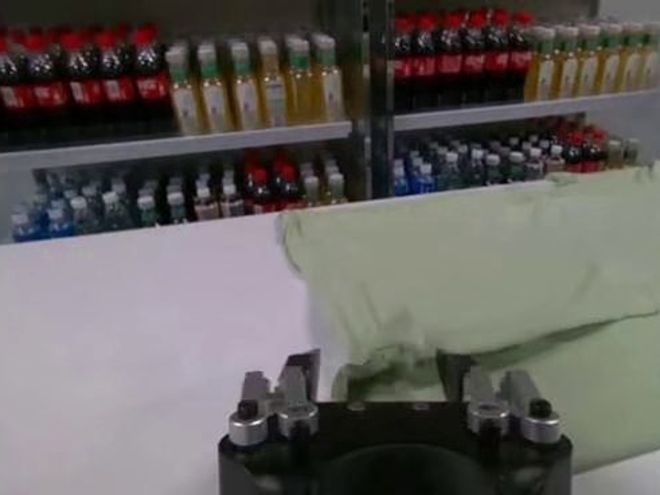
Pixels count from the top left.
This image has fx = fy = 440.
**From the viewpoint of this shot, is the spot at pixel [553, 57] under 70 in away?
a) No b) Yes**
b

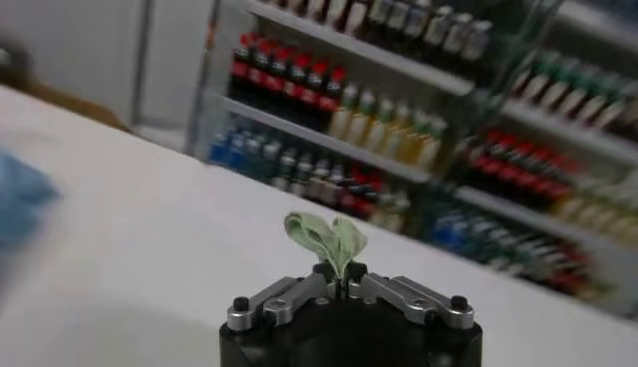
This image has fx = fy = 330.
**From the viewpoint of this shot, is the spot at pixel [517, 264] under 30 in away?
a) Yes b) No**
b

